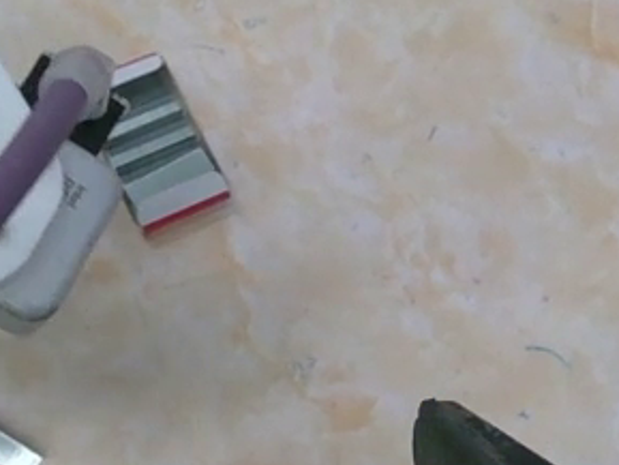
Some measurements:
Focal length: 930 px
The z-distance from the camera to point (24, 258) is 0.184 m.
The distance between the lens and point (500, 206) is 0.397 m.
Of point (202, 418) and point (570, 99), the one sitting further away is point (570, 99).
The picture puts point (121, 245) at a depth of 0.369 m.
